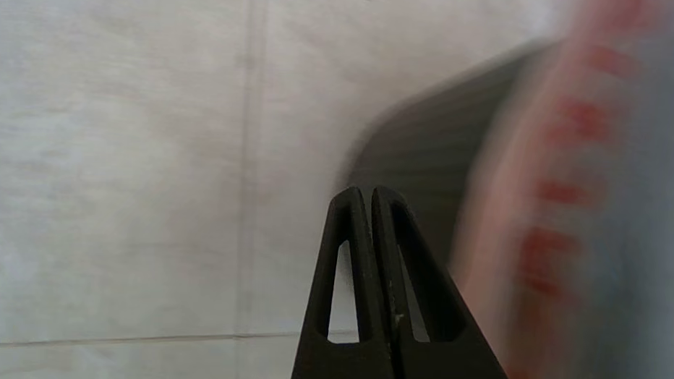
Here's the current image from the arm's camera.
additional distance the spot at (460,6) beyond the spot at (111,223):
7.6cm
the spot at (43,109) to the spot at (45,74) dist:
2.1cm
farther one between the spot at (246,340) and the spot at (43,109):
The spot at (246,340)
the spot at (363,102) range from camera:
36.0cm
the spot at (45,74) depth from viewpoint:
29.2cm
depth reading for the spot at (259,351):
34.1cm
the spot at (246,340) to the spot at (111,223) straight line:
12.5cm
